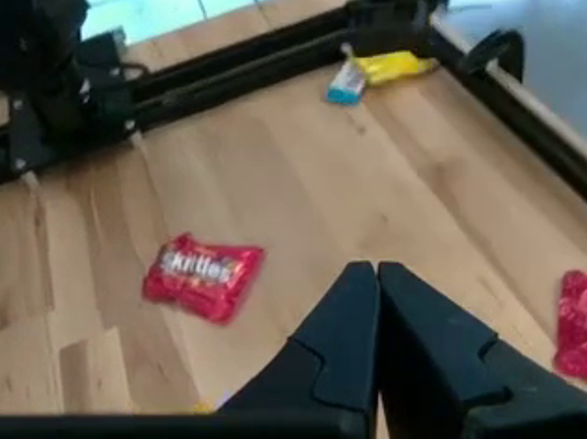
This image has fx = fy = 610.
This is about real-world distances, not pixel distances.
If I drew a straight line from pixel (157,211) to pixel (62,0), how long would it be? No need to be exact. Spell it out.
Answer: nineteen centimetres
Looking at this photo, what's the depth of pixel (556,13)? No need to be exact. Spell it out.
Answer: two hundred eleven centimetres
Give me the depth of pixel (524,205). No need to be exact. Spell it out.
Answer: forty-six centimetres
